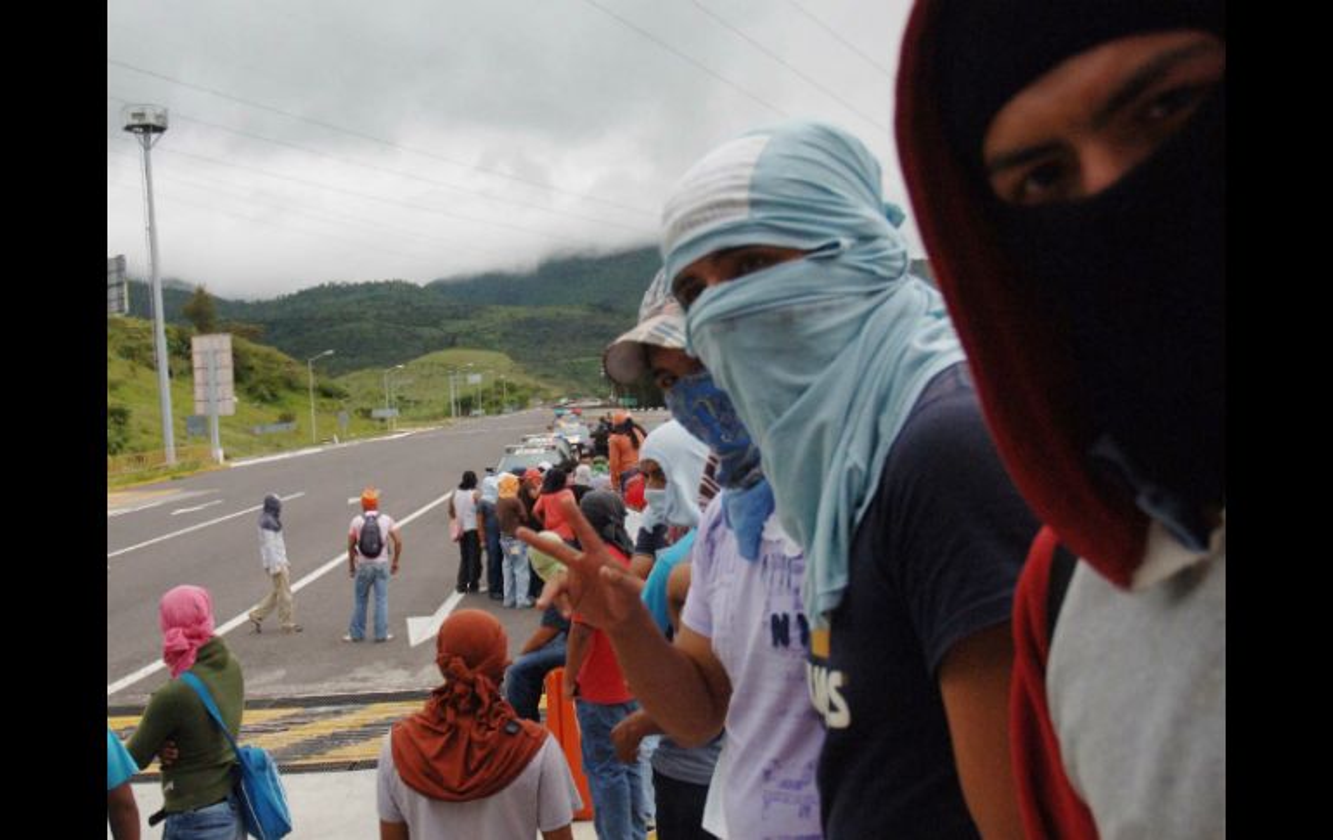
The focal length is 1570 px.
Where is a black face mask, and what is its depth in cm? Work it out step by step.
Location: (1145, 317)
Opposite edges: (1134, 172), (1190, 546)
Size in the image = sqrt((1190 - 1134)**2 + (546 - 172)**2) = 378 px
Physical size ~ 30.5 cm
Distance from the camera = focal length * physical size / size in the image = 1570 * 30.5 / 378 = 126.7 cm
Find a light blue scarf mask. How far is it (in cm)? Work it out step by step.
Location: (809, 326)
Opposite edges: (774, 129), (826, 624)
Size in the image = sqrt((826 - 774)**2 + (624 - 129)**2) = 498 px
Physical size ~ 44.4 cm
Distance from the camera = focal length * physical size / size in the image = 1570 * 44.4 / 498 = 140.0 cm
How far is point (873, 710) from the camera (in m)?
1.387
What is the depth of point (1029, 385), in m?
1.286
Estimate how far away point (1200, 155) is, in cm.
126.0
